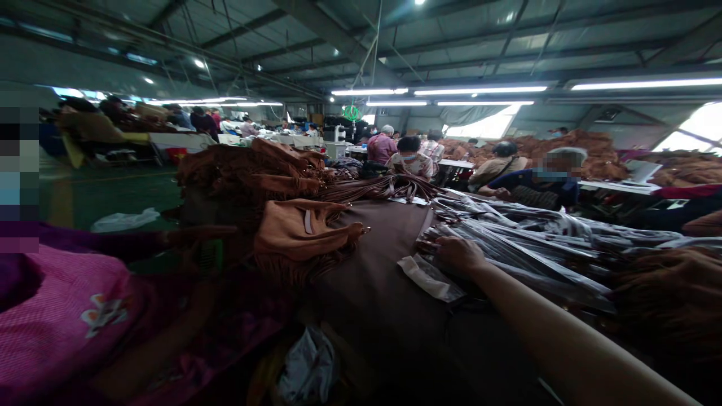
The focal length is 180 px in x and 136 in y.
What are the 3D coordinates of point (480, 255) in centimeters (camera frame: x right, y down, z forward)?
(25.6, 15.5, 38.1)

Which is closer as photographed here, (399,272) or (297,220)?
(399,272)

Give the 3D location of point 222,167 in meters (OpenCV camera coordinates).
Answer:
(-0.693, -0.225, 0.872)

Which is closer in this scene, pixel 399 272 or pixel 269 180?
pixel 399 272

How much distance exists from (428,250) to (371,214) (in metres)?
0.28

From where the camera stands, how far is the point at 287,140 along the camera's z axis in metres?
5.01

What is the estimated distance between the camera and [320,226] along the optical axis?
0.54 metres

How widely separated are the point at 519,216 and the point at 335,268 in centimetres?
90.1

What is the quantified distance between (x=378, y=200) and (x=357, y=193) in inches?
4.47

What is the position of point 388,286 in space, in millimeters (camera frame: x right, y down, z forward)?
(57, 247, 385)

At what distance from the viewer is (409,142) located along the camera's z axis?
1477 mm

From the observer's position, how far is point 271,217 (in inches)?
18.98

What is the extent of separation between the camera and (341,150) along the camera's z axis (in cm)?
304.2

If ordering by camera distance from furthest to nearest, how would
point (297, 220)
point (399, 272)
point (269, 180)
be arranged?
point (269, 180), point (297, 220), point (399, 272)

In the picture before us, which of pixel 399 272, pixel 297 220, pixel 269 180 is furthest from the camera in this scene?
pixel 269 180

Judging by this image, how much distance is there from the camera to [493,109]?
281.11 inches

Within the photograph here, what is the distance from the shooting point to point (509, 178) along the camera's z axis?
127.1 centimetres

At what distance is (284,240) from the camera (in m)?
0.41

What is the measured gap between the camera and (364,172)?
120.2cm

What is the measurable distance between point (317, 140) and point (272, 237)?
6217mm

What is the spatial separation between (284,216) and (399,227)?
1.273ft

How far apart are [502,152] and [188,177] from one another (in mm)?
2664

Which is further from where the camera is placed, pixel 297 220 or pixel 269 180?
pixel 269 180
